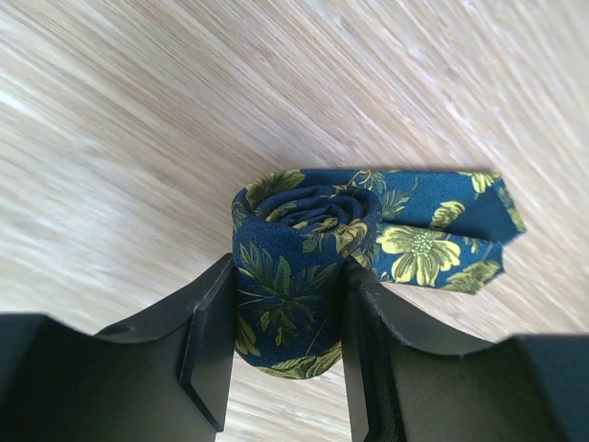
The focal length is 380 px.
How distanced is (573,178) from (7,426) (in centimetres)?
30.0

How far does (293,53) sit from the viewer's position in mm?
162

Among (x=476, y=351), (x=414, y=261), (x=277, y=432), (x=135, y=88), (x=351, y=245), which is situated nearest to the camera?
(x=476, y=351)

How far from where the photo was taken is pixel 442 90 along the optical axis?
192 mm

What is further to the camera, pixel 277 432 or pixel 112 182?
pixel 277 432

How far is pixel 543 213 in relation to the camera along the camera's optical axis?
9.63 inches

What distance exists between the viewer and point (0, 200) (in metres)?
0.14

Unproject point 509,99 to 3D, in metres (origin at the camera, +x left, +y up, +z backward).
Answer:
(-0.120, 0.068, -0.207)

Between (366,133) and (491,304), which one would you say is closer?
(366,133)

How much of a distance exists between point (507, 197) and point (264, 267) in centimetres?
16.9

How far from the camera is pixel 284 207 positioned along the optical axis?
0.14m

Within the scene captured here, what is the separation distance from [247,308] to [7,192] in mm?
106

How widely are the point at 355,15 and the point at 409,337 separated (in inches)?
5.82

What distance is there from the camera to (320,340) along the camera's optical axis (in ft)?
0.42

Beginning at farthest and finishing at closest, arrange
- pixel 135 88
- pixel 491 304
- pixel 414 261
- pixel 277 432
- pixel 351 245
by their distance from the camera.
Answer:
pixel 491 304
pixel 277 432
pixel 414 261
pixel 135 88
pixel 351 245

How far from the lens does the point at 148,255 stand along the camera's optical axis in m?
0.17

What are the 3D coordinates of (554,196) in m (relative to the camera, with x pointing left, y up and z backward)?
(-0.170, 0.016, -0.243)

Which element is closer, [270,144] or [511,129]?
[270,144]

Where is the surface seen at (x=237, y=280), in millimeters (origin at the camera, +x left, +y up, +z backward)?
(19, -20, -126)

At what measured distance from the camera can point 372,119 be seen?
0.18m

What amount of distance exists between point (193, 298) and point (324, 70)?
4.75 inches

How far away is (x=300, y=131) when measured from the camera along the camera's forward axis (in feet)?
0.57

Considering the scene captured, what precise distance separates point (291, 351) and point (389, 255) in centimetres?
9.0
